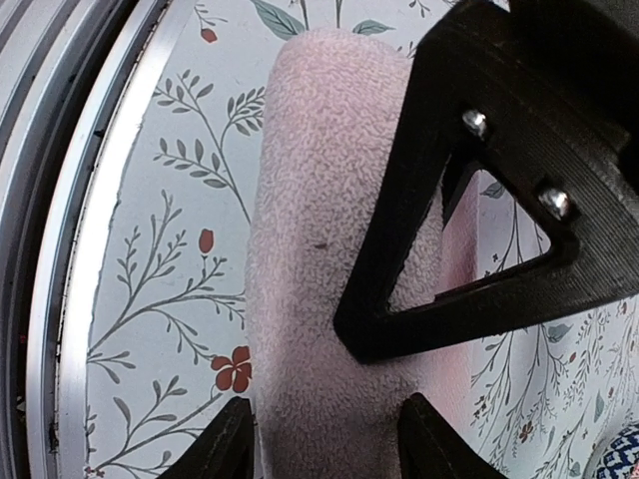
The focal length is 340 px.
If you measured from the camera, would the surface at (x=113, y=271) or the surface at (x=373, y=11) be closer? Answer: surface at (x=113, y=271)
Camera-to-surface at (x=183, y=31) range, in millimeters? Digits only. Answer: 119
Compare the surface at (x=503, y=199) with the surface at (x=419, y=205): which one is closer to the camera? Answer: surface at (x=419, y=205)
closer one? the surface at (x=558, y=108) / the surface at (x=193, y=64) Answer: surface at (x=558, y=108)
